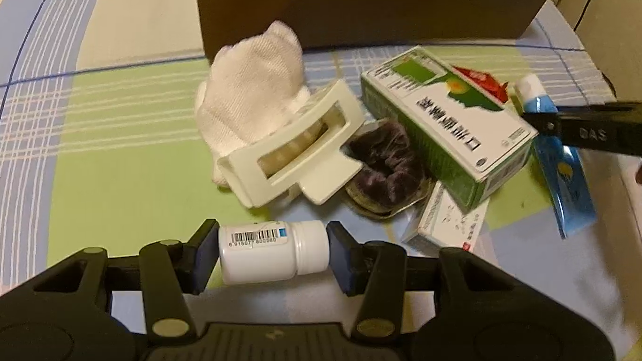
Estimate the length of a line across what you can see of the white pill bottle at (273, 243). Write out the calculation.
True span ≈ 2.4 cm
Edges: (271, 221), (277, 280)
Span in pixels = √((277 − 271)² + (280 − 221)²) = 59 px
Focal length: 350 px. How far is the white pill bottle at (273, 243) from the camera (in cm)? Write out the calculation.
Depth = focal length × true span ÷ span in pixels = 350 × 2.4 ÷ 59 = 14.2 cm
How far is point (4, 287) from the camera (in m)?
0.17
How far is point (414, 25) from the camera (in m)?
0.27
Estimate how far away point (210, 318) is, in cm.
17.6
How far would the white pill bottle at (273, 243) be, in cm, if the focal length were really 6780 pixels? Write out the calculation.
Depth = focal length × true span ÷ span in pixels = 6780 × 2.4 ÷ 59 = 275.8 cm
